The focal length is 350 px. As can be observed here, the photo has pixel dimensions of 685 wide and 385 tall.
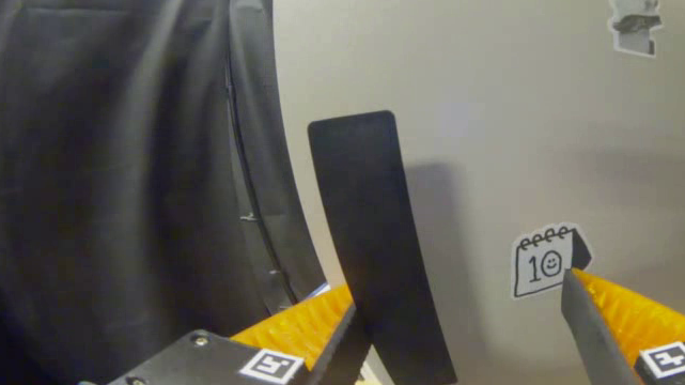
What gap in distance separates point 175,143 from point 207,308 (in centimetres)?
45.9

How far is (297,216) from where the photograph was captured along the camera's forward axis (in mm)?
888

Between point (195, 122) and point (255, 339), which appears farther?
point (195, 122)

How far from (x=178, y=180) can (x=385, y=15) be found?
0.768 meters

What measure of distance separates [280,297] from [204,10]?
0.882 meters

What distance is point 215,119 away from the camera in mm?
836

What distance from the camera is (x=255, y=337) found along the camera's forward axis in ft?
0.375

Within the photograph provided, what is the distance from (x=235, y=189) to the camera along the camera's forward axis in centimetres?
90.7

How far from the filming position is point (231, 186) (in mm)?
897

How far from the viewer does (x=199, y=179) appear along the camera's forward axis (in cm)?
82.1

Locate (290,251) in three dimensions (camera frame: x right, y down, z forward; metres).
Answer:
(-0.148, 0.180, 0.926)

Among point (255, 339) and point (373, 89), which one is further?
point (373, 89)

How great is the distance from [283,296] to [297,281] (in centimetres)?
8.7

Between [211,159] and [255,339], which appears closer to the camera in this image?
[255,339]

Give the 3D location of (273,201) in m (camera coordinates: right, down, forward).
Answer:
(-0.181, 0.030, 0.894)

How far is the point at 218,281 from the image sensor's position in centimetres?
85.9

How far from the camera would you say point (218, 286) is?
85.8 cm

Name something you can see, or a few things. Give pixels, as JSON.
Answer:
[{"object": "white cabinet door", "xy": [532, 118]}, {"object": "calendar sticker", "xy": [545, 262]}]
